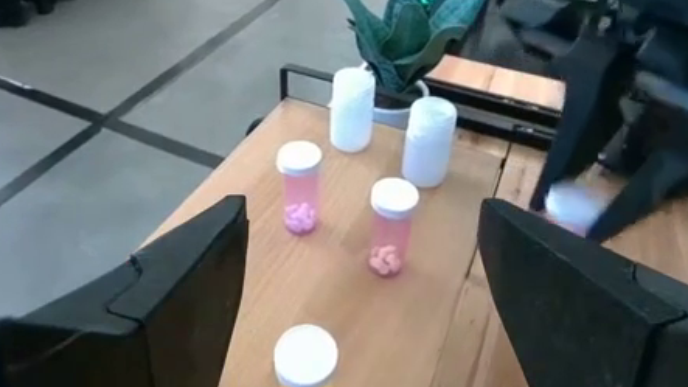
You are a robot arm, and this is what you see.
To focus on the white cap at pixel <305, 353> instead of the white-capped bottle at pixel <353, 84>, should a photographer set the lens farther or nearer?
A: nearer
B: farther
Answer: A
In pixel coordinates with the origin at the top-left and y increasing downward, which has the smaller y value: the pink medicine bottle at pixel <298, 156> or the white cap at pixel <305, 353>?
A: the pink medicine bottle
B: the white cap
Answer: A
